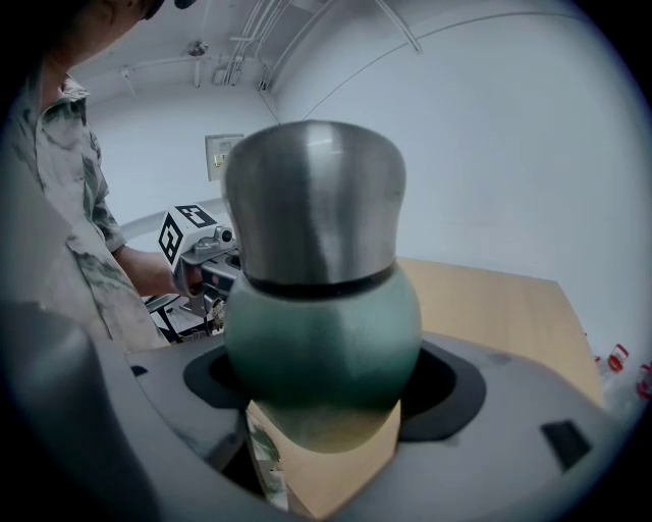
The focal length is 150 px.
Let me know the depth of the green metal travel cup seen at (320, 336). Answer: approximately 8.1 cm
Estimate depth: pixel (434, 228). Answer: approximately 76.4 cm
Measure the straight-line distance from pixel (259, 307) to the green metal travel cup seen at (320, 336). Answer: approximately 4.0 cm
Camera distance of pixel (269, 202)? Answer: approximately 6.9 cm
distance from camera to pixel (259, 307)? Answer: approximately 8.5 cm
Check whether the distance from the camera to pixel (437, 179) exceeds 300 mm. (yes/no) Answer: yes
